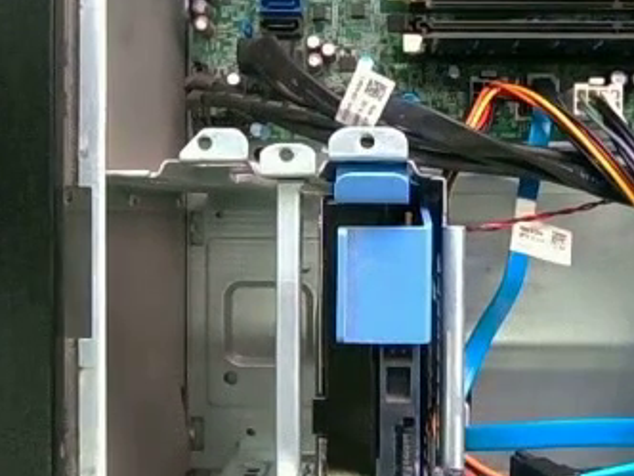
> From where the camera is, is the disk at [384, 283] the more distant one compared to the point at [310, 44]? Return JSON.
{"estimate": false}
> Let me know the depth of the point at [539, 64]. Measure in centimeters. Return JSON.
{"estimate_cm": 29.3}
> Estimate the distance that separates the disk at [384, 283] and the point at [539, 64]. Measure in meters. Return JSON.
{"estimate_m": 0.165}
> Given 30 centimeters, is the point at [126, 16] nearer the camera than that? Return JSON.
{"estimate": true}
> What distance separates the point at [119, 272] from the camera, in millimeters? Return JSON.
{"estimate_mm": 244}
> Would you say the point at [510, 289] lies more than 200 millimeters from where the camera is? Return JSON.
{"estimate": true}
